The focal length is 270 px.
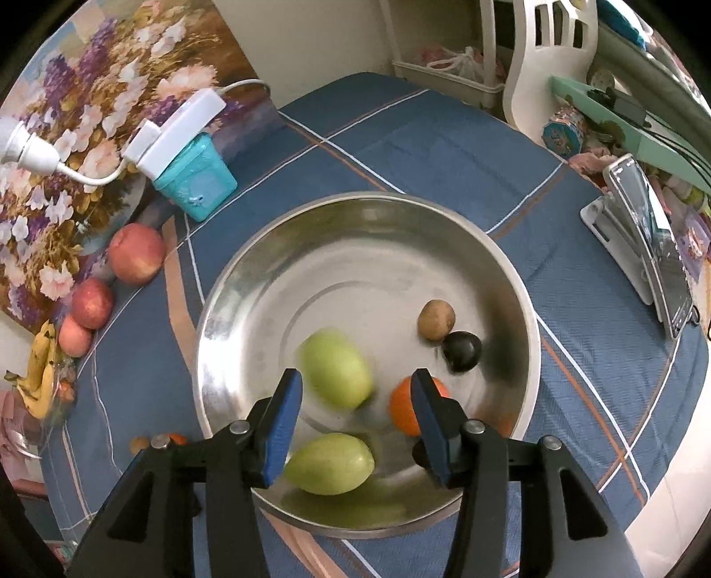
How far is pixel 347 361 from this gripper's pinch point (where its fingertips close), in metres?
0.028

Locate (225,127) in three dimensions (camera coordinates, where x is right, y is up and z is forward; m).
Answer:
(-0.172, 0.238, 0.281)

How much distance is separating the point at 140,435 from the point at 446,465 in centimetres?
30.3

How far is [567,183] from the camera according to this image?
19.5 centimetres

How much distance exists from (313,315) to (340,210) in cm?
8.3

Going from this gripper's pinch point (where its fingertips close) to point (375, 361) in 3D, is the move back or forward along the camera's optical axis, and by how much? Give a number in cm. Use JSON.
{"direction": "forward", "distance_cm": 5.4}

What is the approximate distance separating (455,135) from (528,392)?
268 mm

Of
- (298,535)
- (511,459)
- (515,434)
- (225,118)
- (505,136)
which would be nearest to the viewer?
(511,459)

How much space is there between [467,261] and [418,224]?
1.76 inches

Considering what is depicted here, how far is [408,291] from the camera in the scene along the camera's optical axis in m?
0.195

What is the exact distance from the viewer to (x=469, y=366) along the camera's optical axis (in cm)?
15.2

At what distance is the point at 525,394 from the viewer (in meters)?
0.122

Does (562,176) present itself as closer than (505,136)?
Yes

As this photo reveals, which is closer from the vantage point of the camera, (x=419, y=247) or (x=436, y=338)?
(x=436, y=338)

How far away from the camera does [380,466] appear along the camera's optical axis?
155mm

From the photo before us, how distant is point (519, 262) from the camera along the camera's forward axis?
182mm

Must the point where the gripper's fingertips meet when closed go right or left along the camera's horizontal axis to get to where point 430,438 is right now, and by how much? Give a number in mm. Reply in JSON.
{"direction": "right", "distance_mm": 24}

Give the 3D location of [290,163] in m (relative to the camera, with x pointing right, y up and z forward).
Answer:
(-0.074, 0.165, 0.282)

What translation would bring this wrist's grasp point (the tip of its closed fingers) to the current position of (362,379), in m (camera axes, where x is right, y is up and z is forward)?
(0.004, -0.007, 0.029)

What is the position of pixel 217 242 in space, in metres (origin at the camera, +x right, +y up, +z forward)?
(-0.144, 0.066, 0.257)

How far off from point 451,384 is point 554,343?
3.26 inches

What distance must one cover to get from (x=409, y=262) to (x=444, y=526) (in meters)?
0.191

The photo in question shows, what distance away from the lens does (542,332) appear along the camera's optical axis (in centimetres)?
15.9

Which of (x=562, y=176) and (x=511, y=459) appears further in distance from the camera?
(x=562, y=176)

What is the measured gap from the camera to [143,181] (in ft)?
0.853

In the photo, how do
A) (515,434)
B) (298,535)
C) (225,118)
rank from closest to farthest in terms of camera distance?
(515,434), (298,535), (225,118)

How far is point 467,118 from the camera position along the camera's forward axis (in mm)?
255
